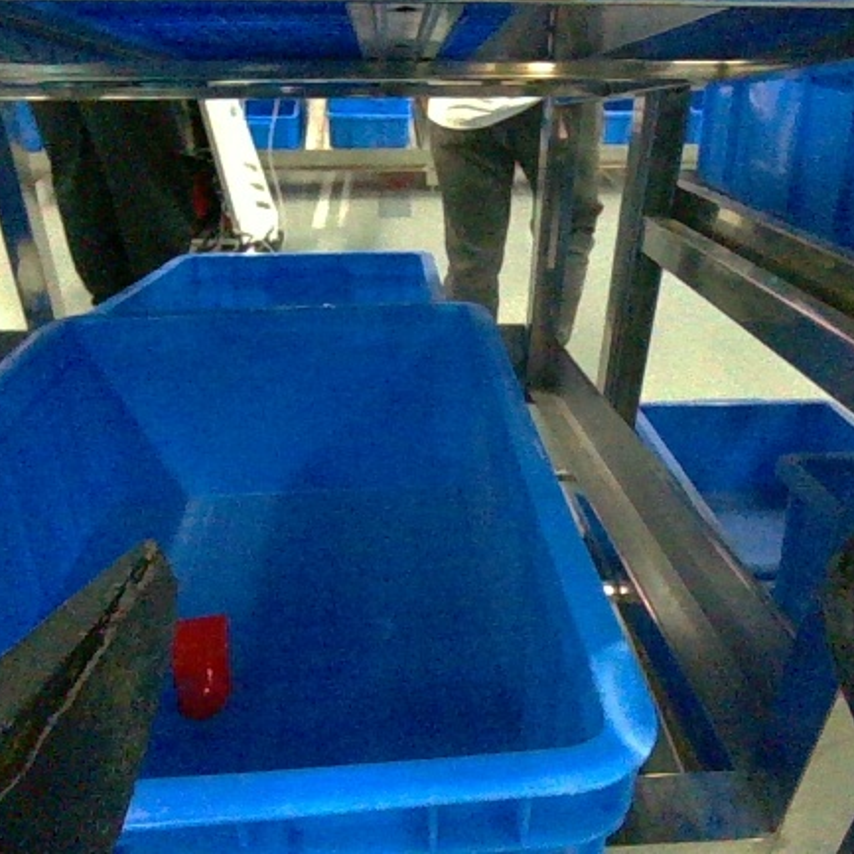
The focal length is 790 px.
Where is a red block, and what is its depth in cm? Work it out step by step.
Location: (200, 665)
Endpoints: (198, 618), (204, 719)
Size in the image = √((204 − 198)² + (719 − 618)²) = 101 px
True size ≈ 5.5 cm
Distance = focal length × true size / size in the image = 790 × 5.5 / 101 = 43.0 cm
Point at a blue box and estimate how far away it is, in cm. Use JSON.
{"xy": [377, 805], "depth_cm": 21.6}
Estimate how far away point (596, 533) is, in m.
0.728
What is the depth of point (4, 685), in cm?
7.3
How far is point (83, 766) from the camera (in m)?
0.081
